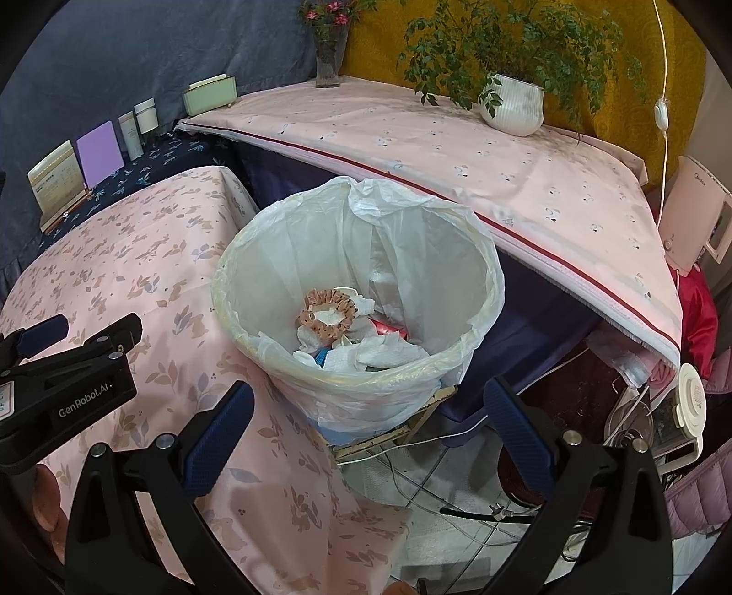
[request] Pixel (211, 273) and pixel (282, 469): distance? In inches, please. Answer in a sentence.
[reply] The actual distance between pixel (211, 273) and pixel (282, 469) is close to 7.1 inches.
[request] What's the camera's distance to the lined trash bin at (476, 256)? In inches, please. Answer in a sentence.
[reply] The lined trash bin at (476, 256) appears at a camera distance of 9.9 inches.
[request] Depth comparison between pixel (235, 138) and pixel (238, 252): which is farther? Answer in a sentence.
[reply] Of pixel (235, 138) and pixel (238, 252), the more remote from the camera is pixel (235, 138).
